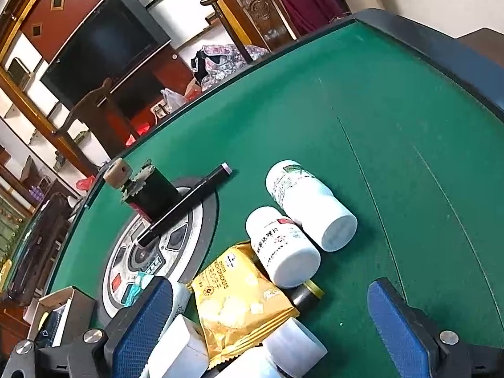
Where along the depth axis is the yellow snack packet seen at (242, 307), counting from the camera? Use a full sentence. The yellow snack packet seen at (242, 307) has a depth from the camera of 16 centimeters.
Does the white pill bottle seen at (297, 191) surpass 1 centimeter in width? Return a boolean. True
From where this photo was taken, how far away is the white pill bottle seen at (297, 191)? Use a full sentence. From where the picture was taken, the white pill bottle seen at (297, 191) is about 19 centimeters away.
